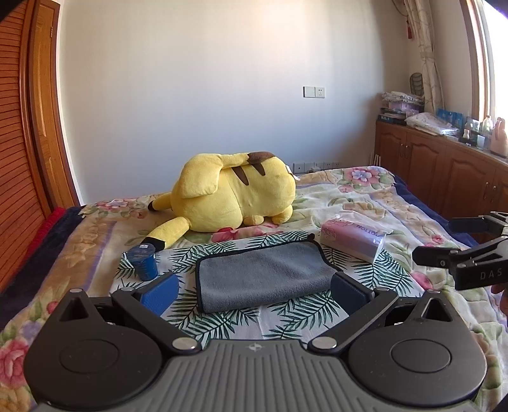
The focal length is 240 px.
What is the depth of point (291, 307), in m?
0.406
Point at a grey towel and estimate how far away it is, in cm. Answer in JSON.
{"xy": [260, 274], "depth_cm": 47.7}
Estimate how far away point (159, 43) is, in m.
1.138
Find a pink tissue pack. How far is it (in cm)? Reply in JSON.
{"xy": [352, 239], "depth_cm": 51.0}
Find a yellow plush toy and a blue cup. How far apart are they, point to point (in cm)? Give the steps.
Yellow plush toy: pixel (235, 193), depth ≈ 67.0 cm
Blue cup: pixel (144, 261), depth ≈ 44.6 cm
Gap across the image ≈ 23.5 cm
Depth gap = 67.0 − 44.6 = 22.4 cm
Total distance = √(gap across the image² + depth gap²) = √(23.5² + 22.4²) = 32.5 cm
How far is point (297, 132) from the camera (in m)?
1.609
